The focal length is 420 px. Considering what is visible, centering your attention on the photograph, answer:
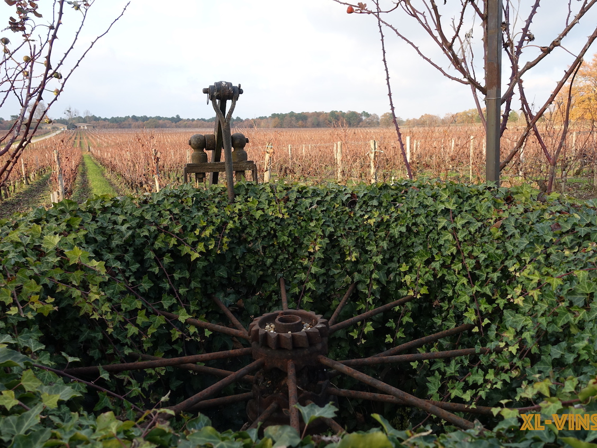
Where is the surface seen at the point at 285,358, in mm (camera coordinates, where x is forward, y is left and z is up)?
(2083, 66, -667)

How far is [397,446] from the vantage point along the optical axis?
97cm

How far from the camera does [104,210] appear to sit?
2.62 meters

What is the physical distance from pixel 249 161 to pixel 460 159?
1555 centimetres

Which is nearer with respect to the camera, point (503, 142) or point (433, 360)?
point (433, 360)

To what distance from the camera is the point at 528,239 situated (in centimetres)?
211

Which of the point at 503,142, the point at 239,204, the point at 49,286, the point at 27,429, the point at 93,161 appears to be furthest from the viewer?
the point at 93,161

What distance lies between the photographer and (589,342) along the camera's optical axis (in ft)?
5.27

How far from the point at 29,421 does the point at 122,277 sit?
1387 mm

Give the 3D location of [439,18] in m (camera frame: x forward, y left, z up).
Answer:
(2.92, -0.98, 1.43)

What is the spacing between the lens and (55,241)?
6.74 feet

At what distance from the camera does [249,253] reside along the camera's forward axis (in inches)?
118

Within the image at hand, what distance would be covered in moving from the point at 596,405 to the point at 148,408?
7.12 ft

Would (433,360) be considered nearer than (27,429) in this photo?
No

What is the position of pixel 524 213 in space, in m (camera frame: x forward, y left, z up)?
(2.23, -1.21, 0.06)

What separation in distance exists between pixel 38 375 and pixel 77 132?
83021mm

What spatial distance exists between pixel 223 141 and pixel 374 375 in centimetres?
198

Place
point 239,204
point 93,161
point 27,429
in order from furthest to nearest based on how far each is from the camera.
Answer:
point 93,161 > point 239,204 > point 27,429

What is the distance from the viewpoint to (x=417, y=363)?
2647 millimetres

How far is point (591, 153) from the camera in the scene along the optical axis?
35.2 feet

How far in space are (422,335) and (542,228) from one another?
1.10m

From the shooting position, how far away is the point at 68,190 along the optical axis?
49.9 ft

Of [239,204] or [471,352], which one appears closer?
[471,352]
